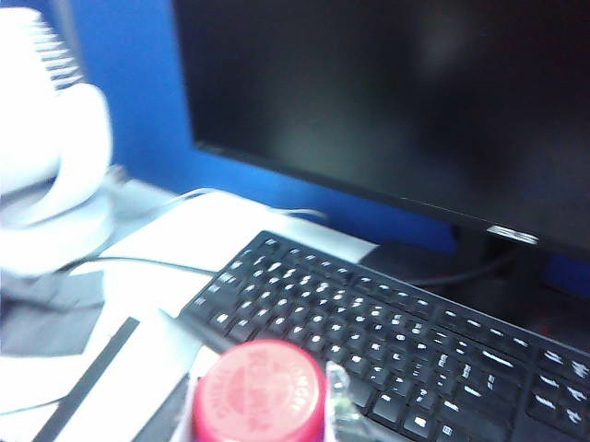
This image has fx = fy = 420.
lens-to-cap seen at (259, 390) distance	8.6cm
